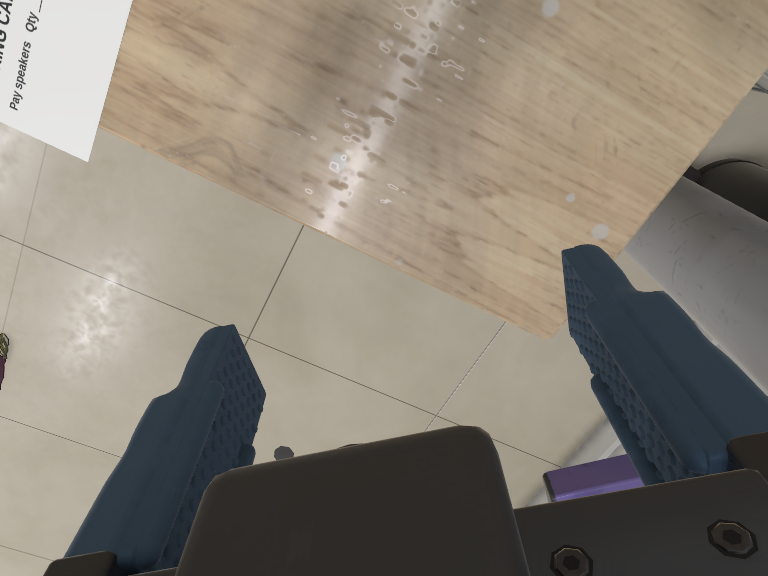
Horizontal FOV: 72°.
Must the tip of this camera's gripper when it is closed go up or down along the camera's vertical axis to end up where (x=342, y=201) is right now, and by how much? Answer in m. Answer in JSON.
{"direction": "up", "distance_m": 0.072}

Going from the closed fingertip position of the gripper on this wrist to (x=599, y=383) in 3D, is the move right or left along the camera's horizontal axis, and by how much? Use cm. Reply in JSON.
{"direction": "right", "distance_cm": 4.7}

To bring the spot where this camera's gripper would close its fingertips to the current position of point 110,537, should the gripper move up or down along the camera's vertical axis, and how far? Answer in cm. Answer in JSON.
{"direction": "down", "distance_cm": 3.3}

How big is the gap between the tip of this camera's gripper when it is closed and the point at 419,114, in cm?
22.4

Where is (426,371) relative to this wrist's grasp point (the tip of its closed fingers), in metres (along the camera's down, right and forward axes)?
(0.228, 0.116, 1.364)

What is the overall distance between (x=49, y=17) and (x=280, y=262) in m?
1.049

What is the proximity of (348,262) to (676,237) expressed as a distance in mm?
896

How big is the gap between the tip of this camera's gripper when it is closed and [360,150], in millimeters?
223

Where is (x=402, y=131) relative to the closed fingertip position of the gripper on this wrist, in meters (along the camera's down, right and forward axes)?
(-0.114, 0.007, 0.191)

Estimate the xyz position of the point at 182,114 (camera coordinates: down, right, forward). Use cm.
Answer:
(-11.2, -13.0, 34.2)

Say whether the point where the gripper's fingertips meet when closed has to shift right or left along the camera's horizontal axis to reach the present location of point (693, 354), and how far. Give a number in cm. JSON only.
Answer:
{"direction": "right", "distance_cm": 5.2}

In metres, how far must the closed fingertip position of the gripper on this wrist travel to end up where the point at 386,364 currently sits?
1.366

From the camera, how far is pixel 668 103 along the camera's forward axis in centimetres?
34.2

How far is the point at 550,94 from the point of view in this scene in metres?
0.339

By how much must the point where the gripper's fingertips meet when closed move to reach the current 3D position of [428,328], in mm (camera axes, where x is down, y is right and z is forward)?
(99, 116, 1297)

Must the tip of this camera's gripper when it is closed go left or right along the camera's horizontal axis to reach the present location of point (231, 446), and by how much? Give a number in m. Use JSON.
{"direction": "left", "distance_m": 0.045}

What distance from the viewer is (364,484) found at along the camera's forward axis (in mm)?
51

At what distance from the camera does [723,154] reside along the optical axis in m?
1.241

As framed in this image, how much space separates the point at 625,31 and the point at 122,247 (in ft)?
4.241

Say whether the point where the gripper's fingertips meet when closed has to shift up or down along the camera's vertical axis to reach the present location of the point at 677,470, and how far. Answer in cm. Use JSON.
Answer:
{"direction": "down", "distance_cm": 2.1}
